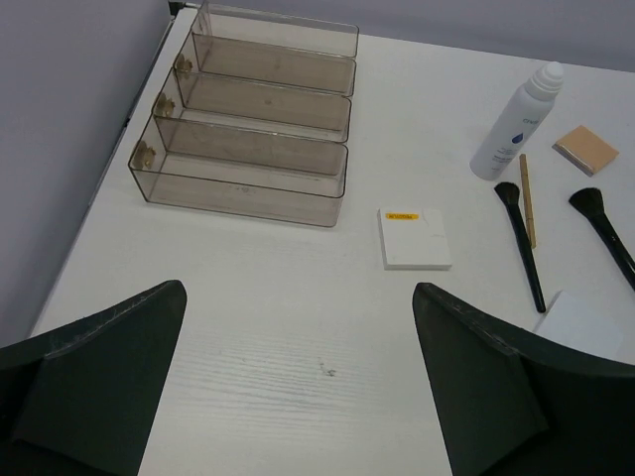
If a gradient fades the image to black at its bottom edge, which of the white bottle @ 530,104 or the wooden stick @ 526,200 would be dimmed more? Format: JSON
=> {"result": "the wooden stick"}
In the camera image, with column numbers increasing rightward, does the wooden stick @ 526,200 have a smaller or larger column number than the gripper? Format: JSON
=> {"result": "larger"}
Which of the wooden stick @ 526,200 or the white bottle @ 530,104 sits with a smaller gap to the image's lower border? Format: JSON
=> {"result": "the wooden stick"}
